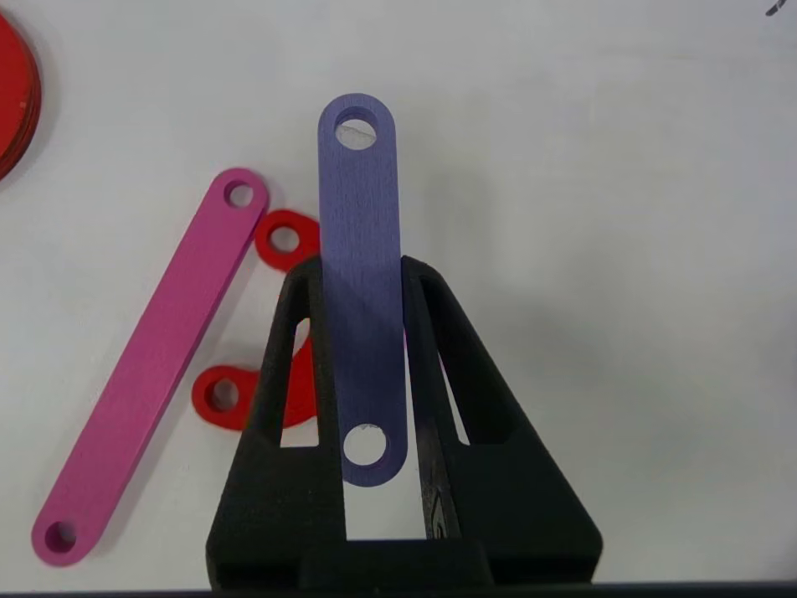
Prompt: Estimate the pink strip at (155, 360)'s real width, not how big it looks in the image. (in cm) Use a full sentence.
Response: The pink strip at (155, 360) has a width of 2.0 cm.

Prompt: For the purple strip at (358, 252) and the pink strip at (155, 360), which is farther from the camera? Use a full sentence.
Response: Between the pink strip at (155, 360) and the purple strip at (358, 252), the one that lies farther from the camera is the pink strip.

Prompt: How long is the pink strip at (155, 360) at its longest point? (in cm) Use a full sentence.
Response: The actual length of the pink strip at (155, 360) is close to 13.0 cm.

